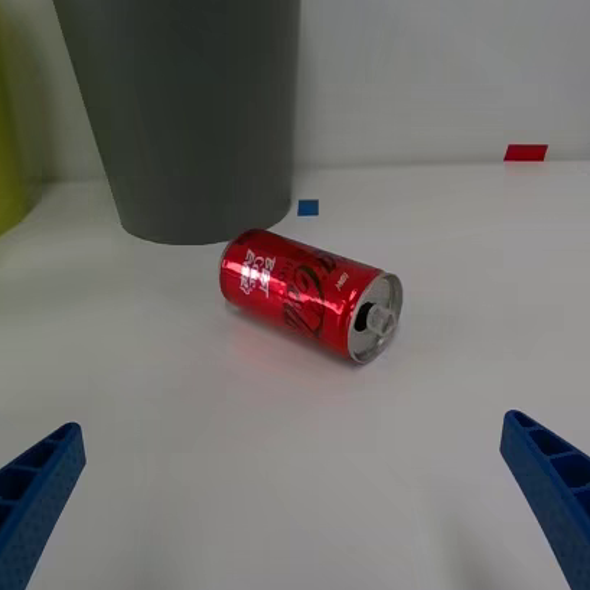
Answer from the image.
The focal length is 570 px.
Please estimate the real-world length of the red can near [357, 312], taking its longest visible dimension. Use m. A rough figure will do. 0.11 m.
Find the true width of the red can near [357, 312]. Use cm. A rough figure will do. 5 cm.
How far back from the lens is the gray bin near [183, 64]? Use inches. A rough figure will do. 15 in.
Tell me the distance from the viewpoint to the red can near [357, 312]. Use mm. 298 mm.
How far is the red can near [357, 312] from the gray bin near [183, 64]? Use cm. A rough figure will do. 22 cm.
